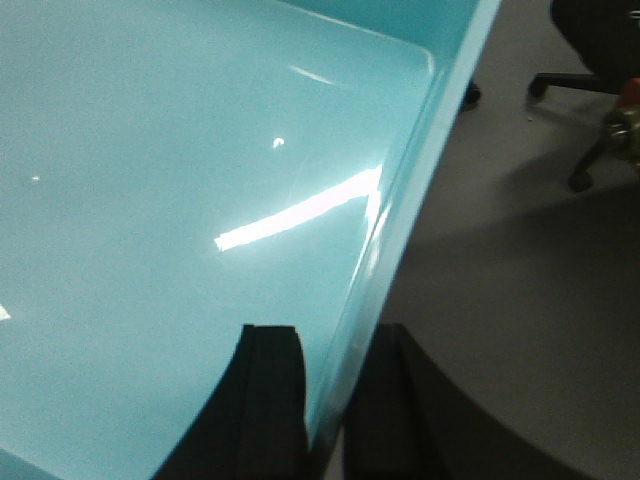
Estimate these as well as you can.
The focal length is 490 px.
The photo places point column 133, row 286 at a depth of 206 millimetres.
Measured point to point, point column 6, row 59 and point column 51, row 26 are 25 millimetres apart.
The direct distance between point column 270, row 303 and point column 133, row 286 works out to 57 millimetres.
